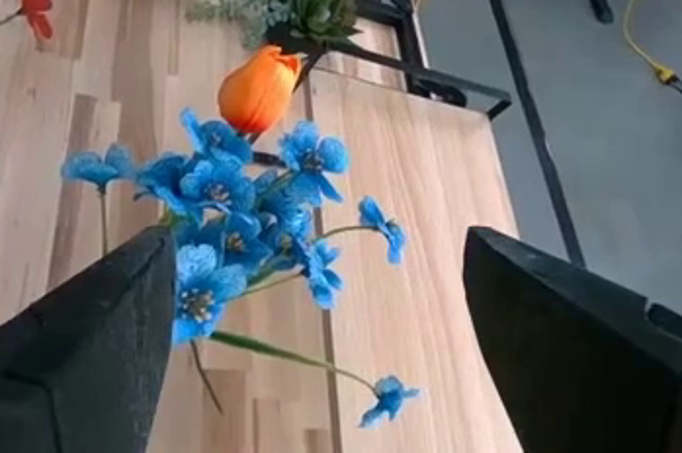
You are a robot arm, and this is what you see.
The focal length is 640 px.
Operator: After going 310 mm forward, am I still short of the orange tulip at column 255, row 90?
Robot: Nope.
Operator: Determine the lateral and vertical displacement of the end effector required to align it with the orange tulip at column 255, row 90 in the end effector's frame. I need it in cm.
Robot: It's 1.9 cm to the left and 2.8 cm down in the gripper's frame.
